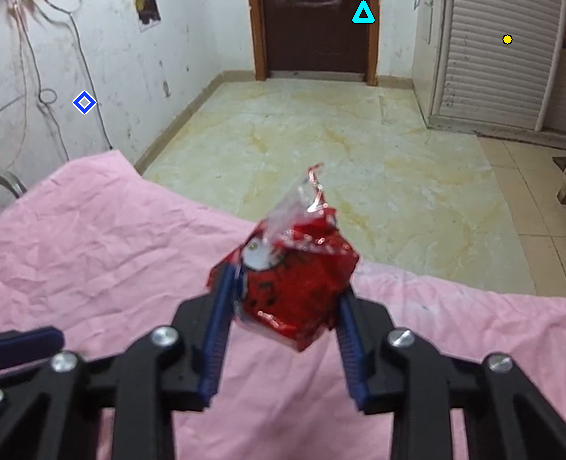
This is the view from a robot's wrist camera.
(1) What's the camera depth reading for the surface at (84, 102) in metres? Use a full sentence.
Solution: Seen from the camera, the surface at (84, 102) lies at a depth of 1.11 metres.
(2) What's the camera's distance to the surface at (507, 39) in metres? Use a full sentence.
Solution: The surface at (507, 39) is at a depth of 1.26 metres.
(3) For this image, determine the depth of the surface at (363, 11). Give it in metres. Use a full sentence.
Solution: In this image, the depth of the surface at (363, 11) is roughly 1.87 metres.
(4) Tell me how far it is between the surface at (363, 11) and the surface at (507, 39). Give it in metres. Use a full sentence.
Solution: A string stretched from the surface at (363, 11) to the surface at (507, 39) would measure 1.02 metres.
